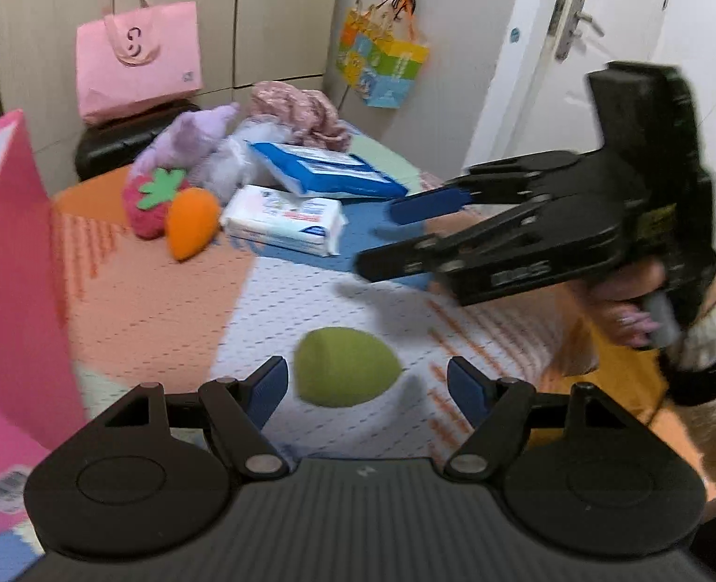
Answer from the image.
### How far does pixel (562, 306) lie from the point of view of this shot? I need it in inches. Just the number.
10.2

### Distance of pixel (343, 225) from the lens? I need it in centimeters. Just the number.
27.2

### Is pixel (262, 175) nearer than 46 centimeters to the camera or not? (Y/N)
Y

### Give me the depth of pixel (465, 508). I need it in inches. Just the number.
1.8

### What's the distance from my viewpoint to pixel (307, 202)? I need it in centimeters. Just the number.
25.6

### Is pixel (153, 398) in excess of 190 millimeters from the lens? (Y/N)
N

